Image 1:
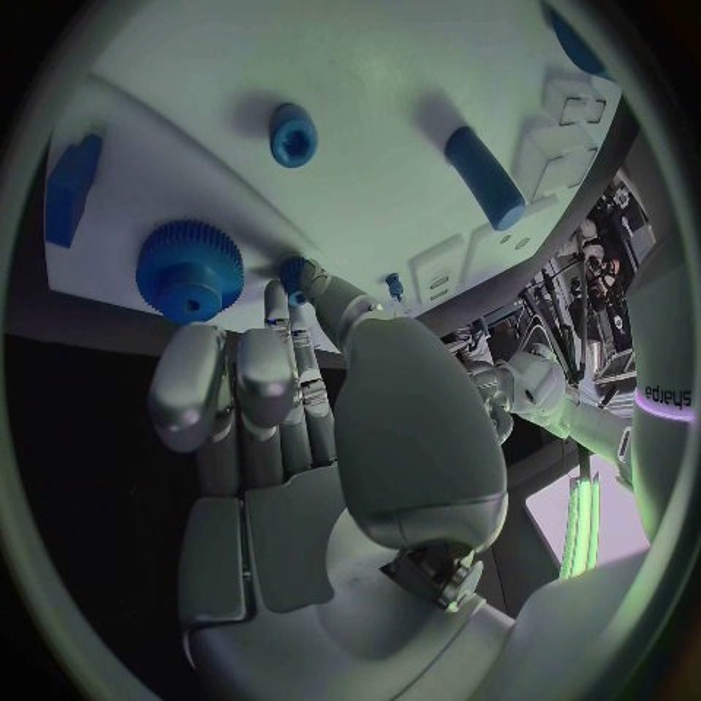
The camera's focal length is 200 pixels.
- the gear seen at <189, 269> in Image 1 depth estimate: 7.2 cm
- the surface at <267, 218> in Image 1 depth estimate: 8.5 cm
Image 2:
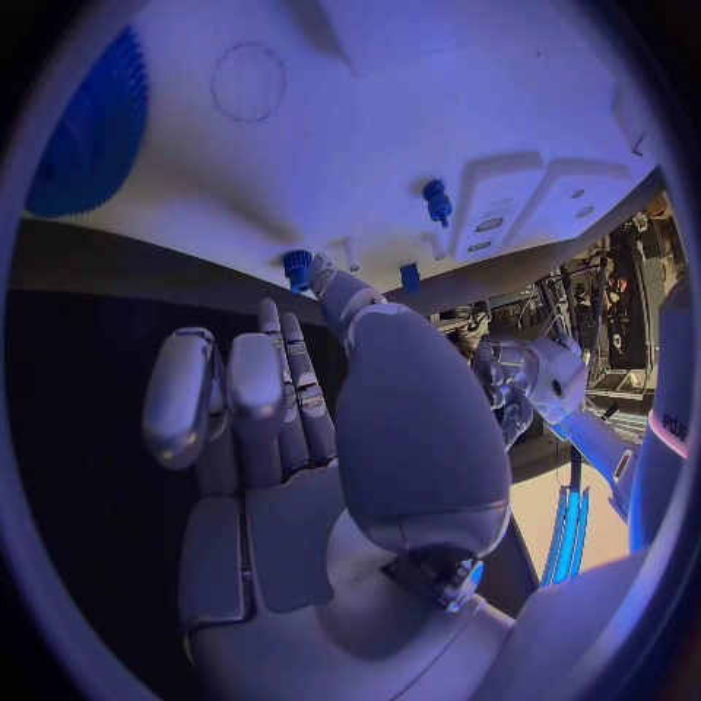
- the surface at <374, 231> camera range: 12.9 cm
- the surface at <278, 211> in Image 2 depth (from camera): 9.0 cm
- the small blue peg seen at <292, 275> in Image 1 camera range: 11.1 cm
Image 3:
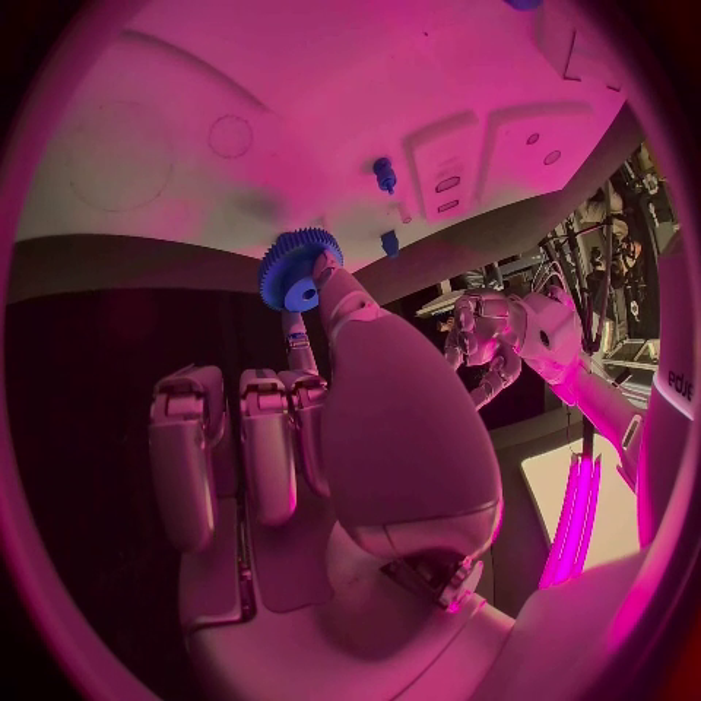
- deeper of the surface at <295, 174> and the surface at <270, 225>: the surface at <270, 225>
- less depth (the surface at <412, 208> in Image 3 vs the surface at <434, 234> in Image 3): the surface at <412, 208> in Image 3
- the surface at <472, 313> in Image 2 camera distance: 144.2 cm
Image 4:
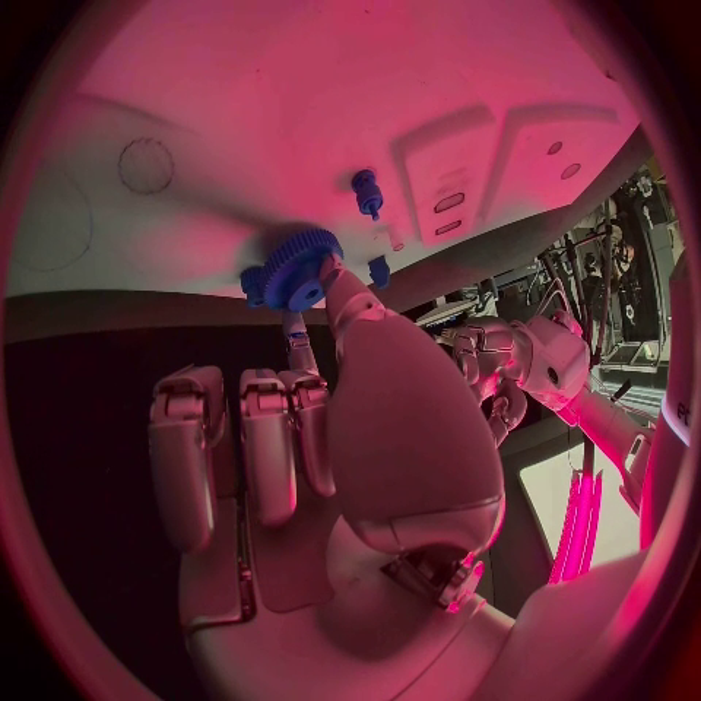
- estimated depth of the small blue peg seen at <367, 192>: 8.8 cm
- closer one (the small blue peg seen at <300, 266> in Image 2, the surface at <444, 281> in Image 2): the small blue peg seen at <300, 266> in Image 2
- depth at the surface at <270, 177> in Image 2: 7.0 cm
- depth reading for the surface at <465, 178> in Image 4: 9.1 cm
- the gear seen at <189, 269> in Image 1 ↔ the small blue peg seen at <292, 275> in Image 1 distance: 5.7 cm
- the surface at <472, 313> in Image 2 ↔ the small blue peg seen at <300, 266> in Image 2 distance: 172.5 cm
